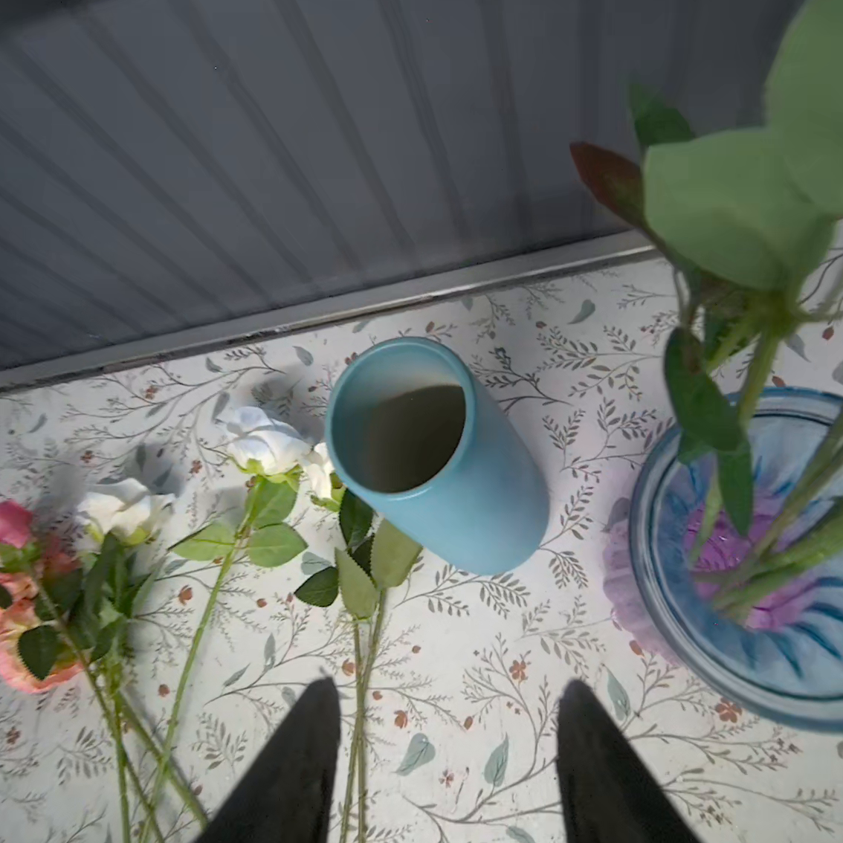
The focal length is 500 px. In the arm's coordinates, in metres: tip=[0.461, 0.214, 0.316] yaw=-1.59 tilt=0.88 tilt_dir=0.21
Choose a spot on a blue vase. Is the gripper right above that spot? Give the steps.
Blue vase: pixel (476, 514)
Going straight down, the gripper lands at: (554, 655)
Offset right in the image: about -0.020 m
Offset up in the image: about 0.066 m
Image right, in the arm's axes = (cos(yaw), sin(yaw)) = (cos(-1.59), sin(-1.59)) = (-0.019, -1.000)
Image up, in the arm's axes = (-sin(yaw), cos(yaw)) = (1.000, -0.019)
Move = offset right * image right + offset up * image up = -0.020 * (-0.019, -1.000) + 0.066 * (1.000, -0.019) = (0.066, 0.019) m
Target = tip + move = (0.461, 0.214) + (0.066, 0.019) = (0.527, 0.233) m
Length of the move = sqrt(0.066^2 + 0.019^2) = 0.069 m
Lined up (within 0.02 m)? 0.069 >= 0.02, so no
